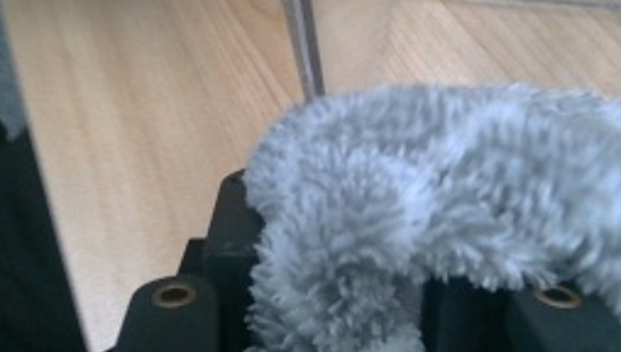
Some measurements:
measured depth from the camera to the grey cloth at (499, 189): 84 mm
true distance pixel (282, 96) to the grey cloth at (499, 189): 110 mm
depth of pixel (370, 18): 192 mm
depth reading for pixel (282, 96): 182 mm
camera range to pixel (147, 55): 196 mm
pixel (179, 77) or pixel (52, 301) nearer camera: pixel (179, 77)
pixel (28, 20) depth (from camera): 209 mm
